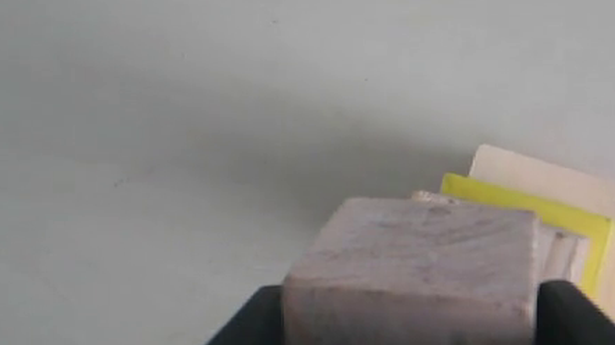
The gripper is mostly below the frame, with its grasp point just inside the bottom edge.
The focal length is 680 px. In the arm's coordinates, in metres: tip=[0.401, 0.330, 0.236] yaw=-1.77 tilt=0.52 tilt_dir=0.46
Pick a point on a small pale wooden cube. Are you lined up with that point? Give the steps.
Small pale wooden cube: at (406, 302)
Where the gripper would land: (416, 337)
Error right in the image ~ 0.005 m
Error up in the image ~ 0.010 m
Image right, in the arm's axes = (cos(yaw), sin(yaw)) = (cos(-1.77), sin(-1.77)) = (-0.198, -0.980)
Image up, in the arm's axes = (-sin(yaw), cos(yaw)) = (0.980, -0.198)
Move = error right * image right + error up * image up = 0.005 * (-0.198, -0.980) + 0.010 * (0.980, -0.198) = (0.009, -0.007) m
Goal = tip + move = (0.401, 0.330) + (0.009, -0.007) = (0.410, 0.323) m
Length of the move = sqrt(0.009**2 + (-0.007)**2) = 0.011 m
Lined up (within 0.02 m)? 0.011 < 0.02, so yes
